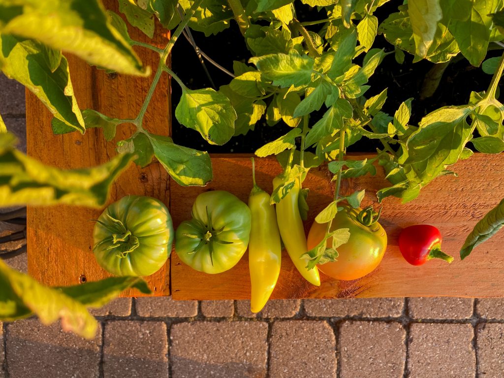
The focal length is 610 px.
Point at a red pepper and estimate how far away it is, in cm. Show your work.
Location: (422, 244)
Opposite edges: (399, 237), (453, 257)
Apparent span = √((453 - 399)² + (257 - 237)²) = 58 px
Actual span ≈ 5.4 cm
Distance = focal length × actual span / apparent span = 610 × 5.4 / 58 = 56.8 cm
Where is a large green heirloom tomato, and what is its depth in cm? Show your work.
Location: (214, 233)
Opposite edges: (195, 268), (234, 196)
Apparent span = √((234 - 195)² + (268 - 196)²) = 82 px
Actual span ≈ 7.7 cm
Distance = focal length × actual span / apparent span = 610 × 7.7 / 82 = 57.3 cm
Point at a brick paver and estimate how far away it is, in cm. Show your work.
Location: (356, 308)
Opposite edges: (304, 308), (403, 307)
Apparent span = √((403 - 304)² + (308 - 307)²) = 99 px
Actual span ≈ 14.0 cm
Distance = focal length × actual span / apparent span = 610 × 14.0 / 99 = 86.3 cm
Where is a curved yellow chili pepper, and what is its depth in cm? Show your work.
Location: (262, 247)
Opposite edges: (253, 158), (262, 307)
Apparent span = √((262 - 253)² + (307 - 158)²) = 149 px
Actual span ≈ 14.6 cm
Distance = focal length × actual span / apparent span = 610 × 14.6 / 149 = 59.8 cm
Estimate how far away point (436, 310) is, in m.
0.86
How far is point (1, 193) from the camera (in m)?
0.28
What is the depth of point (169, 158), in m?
0.51
